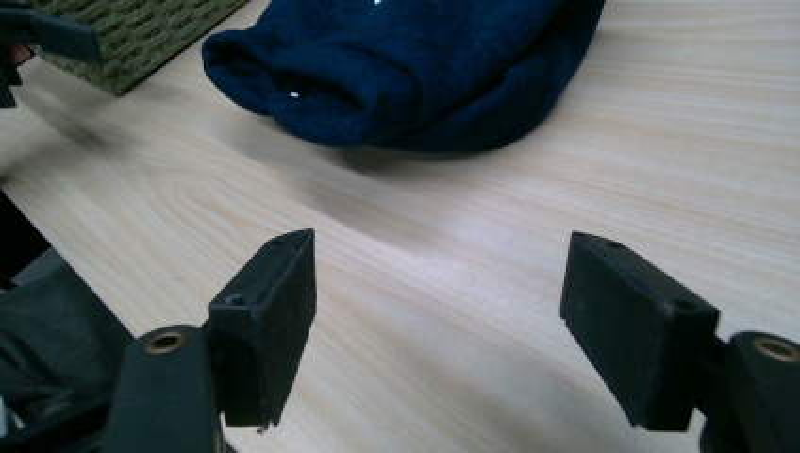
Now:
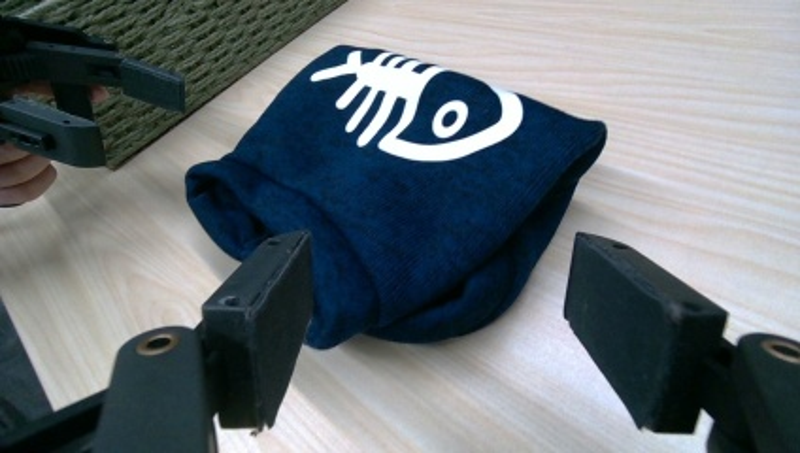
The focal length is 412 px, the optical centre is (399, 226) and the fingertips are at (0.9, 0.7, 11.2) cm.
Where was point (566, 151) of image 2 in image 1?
out of view
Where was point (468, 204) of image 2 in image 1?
[500, 4]
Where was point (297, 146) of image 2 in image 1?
[313, 17]
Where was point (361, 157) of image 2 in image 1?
[380, 8]
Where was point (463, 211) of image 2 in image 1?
[495, 10]
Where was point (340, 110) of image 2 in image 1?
out of view
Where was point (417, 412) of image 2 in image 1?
[465, 213]
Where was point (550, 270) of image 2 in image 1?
[583, 85]
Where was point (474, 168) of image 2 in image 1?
out of view
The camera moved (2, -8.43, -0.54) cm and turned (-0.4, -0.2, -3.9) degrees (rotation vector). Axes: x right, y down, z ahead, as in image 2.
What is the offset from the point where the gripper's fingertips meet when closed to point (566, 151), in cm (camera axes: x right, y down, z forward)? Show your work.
In image 1: out of view, so can't triangulate
Depth by eye ≈ 17.3 cm
Right of the camera = (x - centre x) × depth / focal length = (566 - 399) × 17.3 / 412 = 7.0 cm
Down from the camera = (y - centre y) × depth / focal length = (151 - 226) × 17.3 / 412 = -3.1 cm
Offset = (right, down, depth) - fingertips = (7.0, -3.1, 17.3) - (0.9, 0.7, 11.2) = (6.1, -3.8, 6.1) cm
Between the fingers? no
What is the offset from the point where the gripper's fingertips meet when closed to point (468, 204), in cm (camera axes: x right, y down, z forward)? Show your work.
In image 1: (500, 4)
Lens distortion: small
Without the rotation = (500, 4) rotated by (0.4, 0.2, 3.9) degrees = (517, 8)
Shift in y = 8 - 204 = -196 px
Pixels from centre = 8 - 226 = -218 px
Depth = (focal length × move down - pixels from centre × move ahead) / shift = (412 × (-8.43) - (-218) × (-0.54)) / (-196) = (-3473.16 - 117.72) / (-196) = -3590.88 / (-196) = 18.3 cm
Right of the camera = (x - centre x) × depth / focal length = (468 - 399) × 18.3 / 412 = 3.1 cm
Down from the camera = (y - centre y) × depth / focal length = (204 - 226) × 18.3 / 412 = -1.0 cm
Offset = (right, down, depth) - fingertips = (3.1, -1.0, 18.3) - (0.9, 0.7, 11.2) = (2.2, -1.7, 7.1) cm
Between the fingers? no
